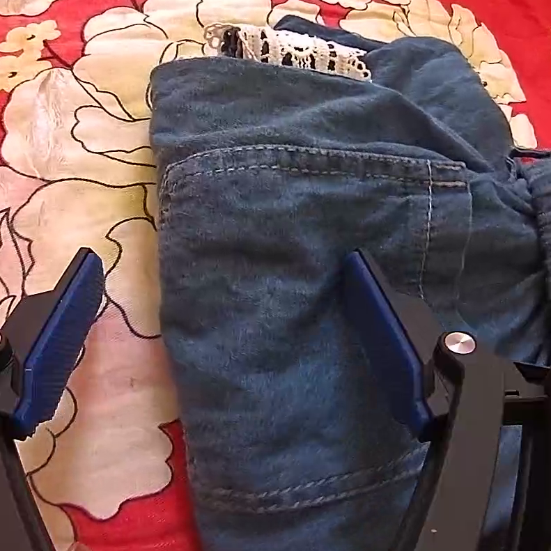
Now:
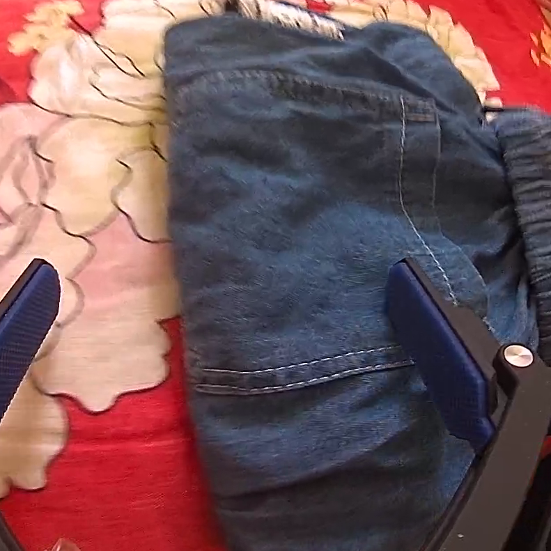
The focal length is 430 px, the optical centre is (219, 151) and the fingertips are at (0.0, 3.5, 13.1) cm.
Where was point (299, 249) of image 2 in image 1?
[306, 360]
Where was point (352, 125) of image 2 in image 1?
[372, 199]
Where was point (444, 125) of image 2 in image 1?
[475, 189]
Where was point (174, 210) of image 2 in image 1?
[168, 319]
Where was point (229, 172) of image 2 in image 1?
[230, 281]
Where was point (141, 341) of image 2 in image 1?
[142, 447]
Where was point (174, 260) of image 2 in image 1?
[172, 367]
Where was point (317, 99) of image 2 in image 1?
[334, 172]
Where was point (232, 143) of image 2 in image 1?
[232, 243]
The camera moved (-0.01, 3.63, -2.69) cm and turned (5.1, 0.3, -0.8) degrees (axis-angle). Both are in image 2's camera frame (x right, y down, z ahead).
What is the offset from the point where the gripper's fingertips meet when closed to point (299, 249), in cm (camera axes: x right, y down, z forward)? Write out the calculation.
In image 1: (306, 360)
Lens distortion: too large to triangulate
Estimated depth ≈ 11.8 cm
Right of the camera ≈ 2.3 cm
Down from the camera ≈ 2.8 cm
From the fingertips = (right, down, depth) - fingertips = (2.3, 2.8, 11.8) - (0.0, 3.5, 13.1) = (2.3, -0.7, -1.3) cm
Between the fingers? maybe
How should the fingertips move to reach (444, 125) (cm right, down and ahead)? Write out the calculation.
In image 1: (475, 189)
Lens distortion: too large to triangulate
Estimated depth ≈ 14.1 cm
Right of the camera ≈ 8.2 cm
Down from the camera ≈ -1.0 cm
From the fingertips = (right, down, depth) - fingertips = (8.2, -1.0, 14.1) - (0.0, 3.5, 13.1) = (8.2, -4.5, 1.0) cm
Between the fingers? no
